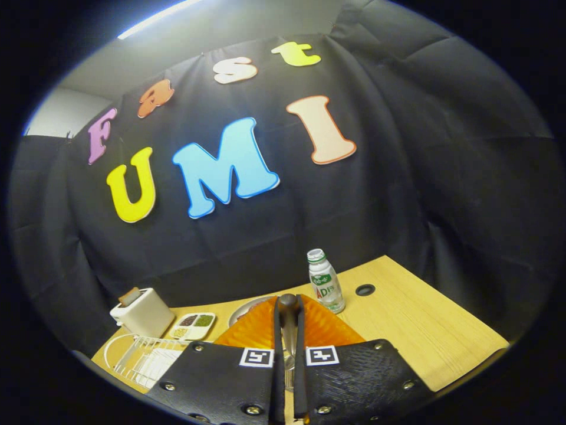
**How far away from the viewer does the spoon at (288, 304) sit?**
10.7 centimetres

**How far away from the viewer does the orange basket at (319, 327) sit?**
8.7 centimetres

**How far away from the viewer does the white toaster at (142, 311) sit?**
41.8 centimetres

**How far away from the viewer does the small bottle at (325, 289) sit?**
38.6 centimetres

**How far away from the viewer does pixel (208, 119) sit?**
63.3 centimetres

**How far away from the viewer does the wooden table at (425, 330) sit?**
22.2 centimetres

